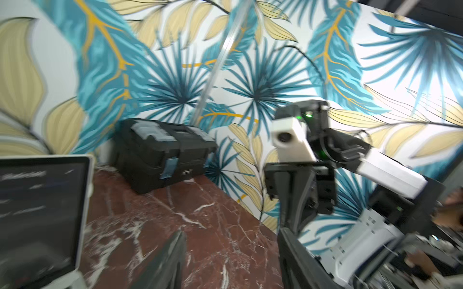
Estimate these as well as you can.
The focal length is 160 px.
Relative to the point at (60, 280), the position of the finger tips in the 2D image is higher.
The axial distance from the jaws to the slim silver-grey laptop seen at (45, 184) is 12.6 centimeters.
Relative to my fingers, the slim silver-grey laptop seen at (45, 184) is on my left.
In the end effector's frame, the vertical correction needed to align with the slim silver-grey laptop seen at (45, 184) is 6.9 centimeters down.
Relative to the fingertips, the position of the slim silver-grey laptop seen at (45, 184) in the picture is higher.
